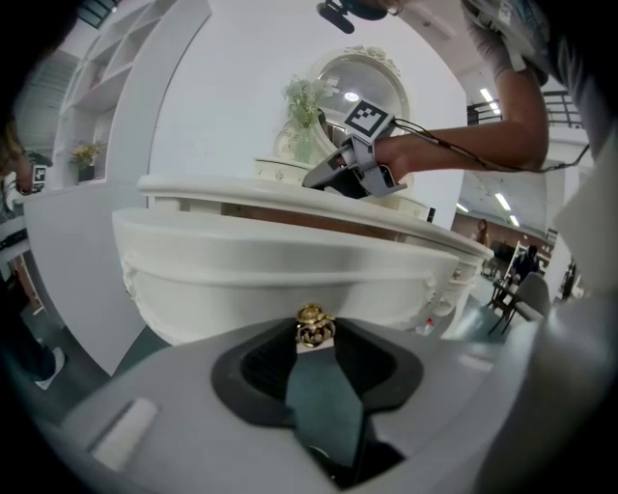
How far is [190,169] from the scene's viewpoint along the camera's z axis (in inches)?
19.49

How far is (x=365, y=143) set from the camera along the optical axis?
0.186m

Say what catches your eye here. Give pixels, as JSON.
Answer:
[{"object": "small gold knob", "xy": [314, 325]}]

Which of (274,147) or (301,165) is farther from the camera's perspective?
(274,147)

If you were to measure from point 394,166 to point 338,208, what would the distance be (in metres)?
0.125

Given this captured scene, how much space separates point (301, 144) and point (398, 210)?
44.8cm

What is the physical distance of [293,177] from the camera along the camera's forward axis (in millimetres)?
437

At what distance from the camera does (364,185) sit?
9.36 inches

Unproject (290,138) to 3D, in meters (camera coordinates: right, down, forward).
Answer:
(-0.084, -0.419, 0.485)

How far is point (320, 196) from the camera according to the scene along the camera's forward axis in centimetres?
18.6

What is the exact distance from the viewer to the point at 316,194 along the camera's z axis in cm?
18.5

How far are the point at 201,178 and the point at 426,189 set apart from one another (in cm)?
98.4

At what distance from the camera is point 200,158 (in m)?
0.487

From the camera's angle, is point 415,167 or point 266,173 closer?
point 415,167

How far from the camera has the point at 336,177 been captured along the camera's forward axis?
0.268 m

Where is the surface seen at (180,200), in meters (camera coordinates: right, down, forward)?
(-0.193, -0.068, 0.165)

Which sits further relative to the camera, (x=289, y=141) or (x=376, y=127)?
(x=289, y=141)

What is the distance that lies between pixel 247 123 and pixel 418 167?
638mm
